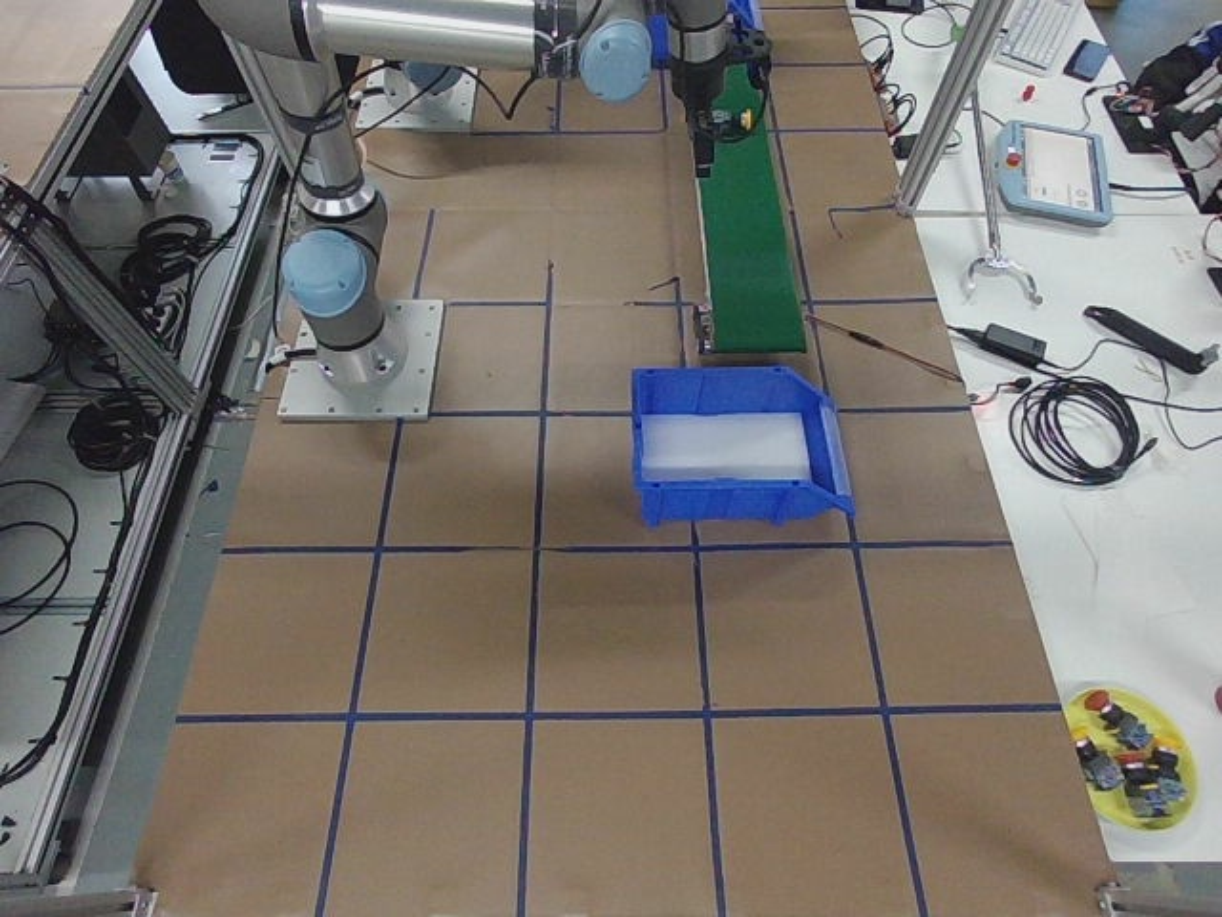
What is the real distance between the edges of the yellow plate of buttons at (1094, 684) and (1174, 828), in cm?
19.0
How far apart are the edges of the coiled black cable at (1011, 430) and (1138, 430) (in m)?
0.21
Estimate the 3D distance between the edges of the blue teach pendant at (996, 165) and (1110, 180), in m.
0.24
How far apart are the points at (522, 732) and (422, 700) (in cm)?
14.4
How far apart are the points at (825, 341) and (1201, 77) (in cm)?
150.9
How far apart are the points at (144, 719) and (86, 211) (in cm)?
170.9
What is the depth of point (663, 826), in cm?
87.9
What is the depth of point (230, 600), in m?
1.03
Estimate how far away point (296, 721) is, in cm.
94.3
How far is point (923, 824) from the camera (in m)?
0.88
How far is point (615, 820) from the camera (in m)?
0.88
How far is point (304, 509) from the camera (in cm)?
109.5
